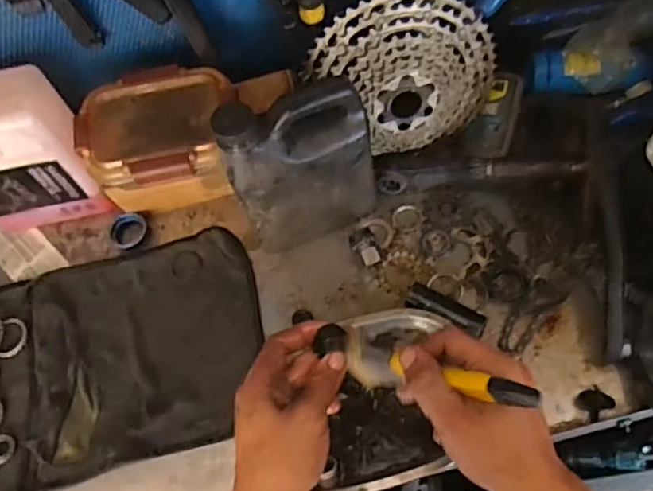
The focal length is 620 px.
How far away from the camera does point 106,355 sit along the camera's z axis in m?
0.62

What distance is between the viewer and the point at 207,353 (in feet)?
1.97

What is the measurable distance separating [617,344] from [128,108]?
0.50m

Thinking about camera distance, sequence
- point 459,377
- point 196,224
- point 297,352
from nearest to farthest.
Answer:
point 459,377
point 297,352
point 196,224

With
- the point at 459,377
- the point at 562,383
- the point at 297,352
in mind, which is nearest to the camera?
the point at 459,377

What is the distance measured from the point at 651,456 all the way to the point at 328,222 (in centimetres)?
41.6

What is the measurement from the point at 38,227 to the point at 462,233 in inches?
17.99

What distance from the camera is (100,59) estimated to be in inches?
23.77

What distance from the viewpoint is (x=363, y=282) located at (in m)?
0.63

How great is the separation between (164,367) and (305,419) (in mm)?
235

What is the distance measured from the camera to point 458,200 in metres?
0.65

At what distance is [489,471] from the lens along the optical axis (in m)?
0.39

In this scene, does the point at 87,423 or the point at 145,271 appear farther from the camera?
the point at 145,271

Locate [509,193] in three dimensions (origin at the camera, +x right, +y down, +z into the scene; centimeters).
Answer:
(19.8, -5.6, 65.4)

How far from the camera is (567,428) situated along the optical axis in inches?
21.17

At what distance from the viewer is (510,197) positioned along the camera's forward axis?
0.66 m

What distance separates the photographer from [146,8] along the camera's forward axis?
21.23 inches

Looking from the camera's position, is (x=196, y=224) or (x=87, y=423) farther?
(x=196, y=224)

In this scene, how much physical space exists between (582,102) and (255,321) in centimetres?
43.1

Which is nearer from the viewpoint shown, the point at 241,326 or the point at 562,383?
the point at 562,383

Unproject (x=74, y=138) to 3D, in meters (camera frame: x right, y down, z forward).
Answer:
(-0.228, -0.097, 0.585)

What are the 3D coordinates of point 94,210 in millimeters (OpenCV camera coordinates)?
(-252, -38, 697)

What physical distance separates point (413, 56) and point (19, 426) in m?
0.50
